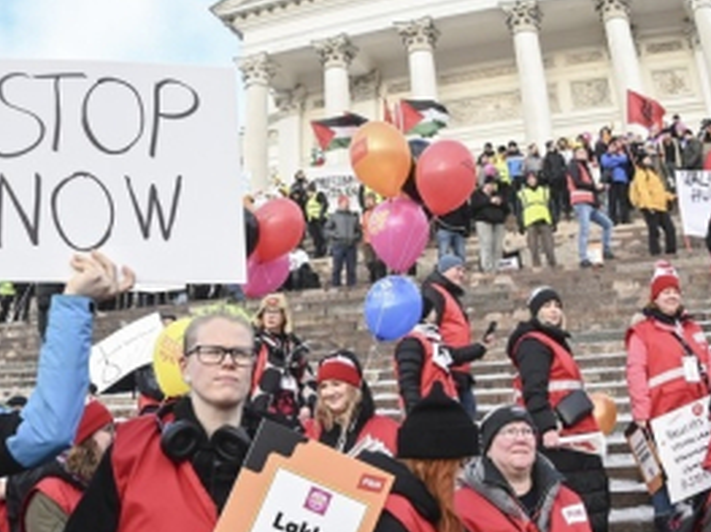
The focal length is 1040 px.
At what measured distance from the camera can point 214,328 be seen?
277cm

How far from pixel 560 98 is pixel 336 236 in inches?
1037

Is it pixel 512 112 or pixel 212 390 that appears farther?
pixel 512 112

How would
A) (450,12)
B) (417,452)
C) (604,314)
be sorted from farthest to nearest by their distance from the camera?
(450,12)
(604,314)
(417,452)

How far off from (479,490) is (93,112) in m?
1.91

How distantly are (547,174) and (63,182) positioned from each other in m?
16.8

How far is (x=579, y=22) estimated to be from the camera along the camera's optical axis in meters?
41.3

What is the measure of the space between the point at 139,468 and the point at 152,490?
0.07 meters

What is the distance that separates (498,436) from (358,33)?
37.6 m

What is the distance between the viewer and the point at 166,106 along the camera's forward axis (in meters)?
3.02

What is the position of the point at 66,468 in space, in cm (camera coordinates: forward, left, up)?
(400, 114, -81)

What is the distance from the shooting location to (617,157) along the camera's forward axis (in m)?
19.9

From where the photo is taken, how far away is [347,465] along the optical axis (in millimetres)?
2749

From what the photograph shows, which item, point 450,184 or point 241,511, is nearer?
point 241,511

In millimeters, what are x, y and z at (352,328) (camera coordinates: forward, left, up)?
(14540, 69, -852)

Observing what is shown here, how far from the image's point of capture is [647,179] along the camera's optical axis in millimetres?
17188

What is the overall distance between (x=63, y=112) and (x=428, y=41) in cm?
3752

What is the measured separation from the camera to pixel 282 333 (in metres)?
7.31

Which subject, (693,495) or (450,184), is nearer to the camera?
(693,495)

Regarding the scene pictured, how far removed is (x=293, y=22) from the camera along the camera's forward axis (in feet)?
136

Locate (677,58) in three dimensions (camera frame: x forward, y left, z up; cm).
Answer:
(4239, -1207, 802)

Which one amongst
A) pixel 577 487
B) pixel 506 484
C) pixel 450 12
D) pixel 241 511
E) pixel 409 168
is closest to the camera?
pixel 241 511

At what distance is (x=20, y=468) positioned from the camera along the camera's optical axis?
8.83 ft
